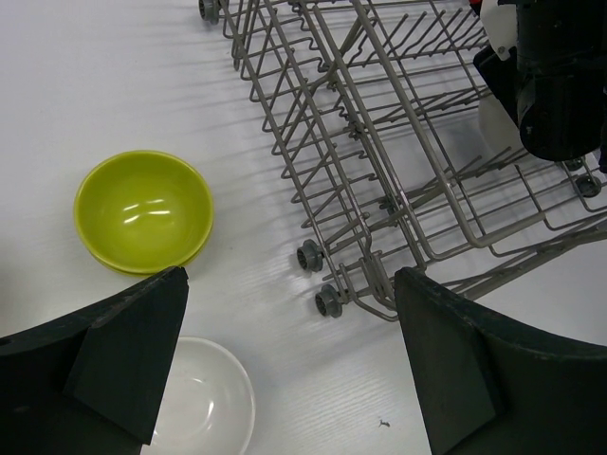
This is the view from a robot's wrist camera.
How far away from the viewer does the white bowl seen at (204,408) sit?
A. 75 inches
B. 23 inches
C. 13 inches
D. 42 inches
C.
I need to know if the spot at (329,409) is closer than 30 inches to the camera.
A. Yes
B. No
A.
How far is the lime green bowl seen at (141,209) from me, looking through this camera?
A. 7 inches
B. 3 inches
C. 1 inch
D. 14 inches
D.
